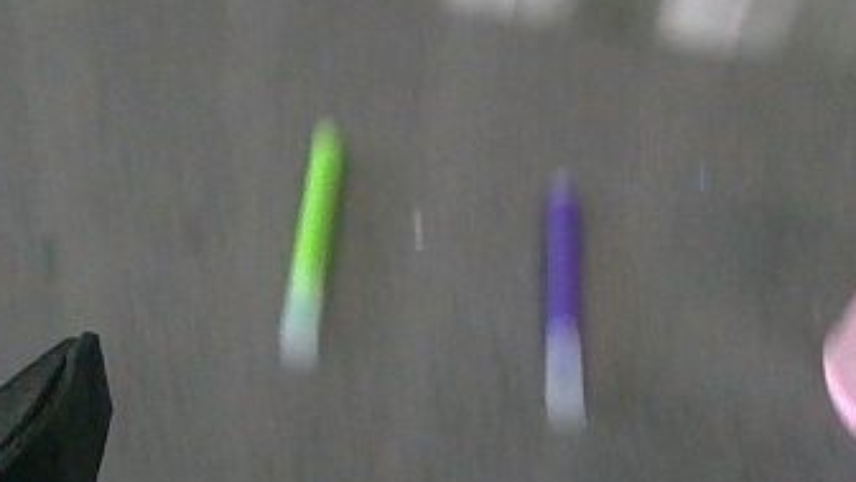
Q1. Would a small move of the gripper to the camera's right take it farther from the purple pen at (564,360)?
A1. no

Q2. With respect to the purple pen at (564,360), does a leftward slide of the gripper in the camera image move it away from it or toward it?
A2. away from it

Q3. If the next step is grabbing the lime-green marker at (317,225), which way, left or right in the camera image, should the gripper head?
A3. left

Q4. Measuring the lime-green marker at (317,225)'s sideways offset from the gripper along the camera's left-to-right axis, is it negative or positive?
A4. negative

